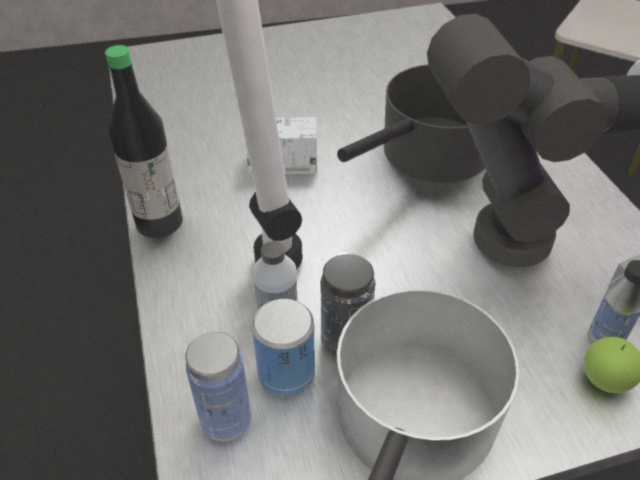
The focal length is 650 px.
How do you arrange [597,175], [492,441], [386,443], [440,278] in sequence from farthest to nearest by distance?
[597,175], [440,278], [492,441], [386,443]

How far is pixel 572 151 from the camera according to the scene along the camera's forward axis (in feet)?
2.633

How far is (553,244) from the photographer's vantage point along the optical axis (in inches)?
38.41

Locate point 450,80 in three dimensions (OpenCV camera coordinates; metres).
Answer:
(0.150, -0.183, 0.745)

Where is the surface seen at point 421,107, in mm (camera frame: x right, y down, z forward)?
(192, -251, 1227)

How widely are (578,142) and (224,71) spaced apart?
2.678 ft

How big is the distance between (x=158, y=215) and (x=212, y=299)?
0.165m

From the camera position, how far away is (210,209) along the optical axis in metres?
1.068

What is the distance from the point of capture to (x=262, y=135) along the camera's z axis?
31.18 inches

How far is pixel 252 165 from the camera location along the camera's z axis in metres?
0.837

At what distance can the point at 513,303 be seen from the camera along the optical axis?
92.4cm

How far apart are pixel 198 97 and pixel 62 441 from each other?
98.2cm

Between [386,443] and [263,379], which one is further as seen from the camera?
[263,379]

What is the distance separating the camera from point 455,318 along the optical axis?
2.642 ft

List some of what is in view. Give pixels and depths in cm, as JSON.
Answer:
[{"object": "can", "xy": [284, 347], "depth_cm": 74.2}]

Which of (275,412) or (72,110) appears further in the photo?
(72,110)

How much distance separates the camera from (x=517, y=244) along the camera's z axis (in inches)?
37.72

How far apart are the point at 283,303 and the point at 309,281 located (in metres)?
0.175
